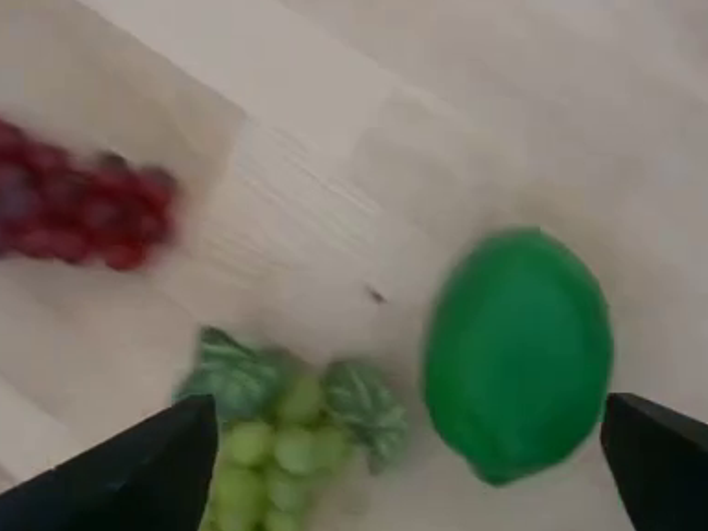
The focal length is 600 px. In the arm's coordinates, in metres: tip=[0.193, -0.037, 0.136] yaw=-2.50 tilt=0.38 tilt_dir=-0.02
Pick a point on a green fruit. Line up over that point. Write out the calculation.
Green fruit: pixel (519, 358)
Where the gripper would land: (467, 339)
Error right in the image ~ 0.017 m
Error up in the image ~ -0.004 m
Image right, in the arm's axes = (cos(yaw), sin(yaw)) = (cos(-2.50), sin(-2.50)) = (-0.801, -0.598)
Image up, in the arm's axes = (-sin(yaw), cos(yaw)) = (0.598, -0.801)
Move = error right * image right + error up * image up = 0.017 * (-0.801, -0.598) + (-0.004) * (0.598, -0.801) = (-0.016, -0.007) m
Goal = tip + move = (0.193, -0.037) + (-0.016, -0.007) = (0.177, -0.044) m
Length of the move = sqrt((-0.016)**2 + (-0.007)**2) = 0.017 m
Lined up already (within 0.02 m)? 0.017 < 0.02, so yes
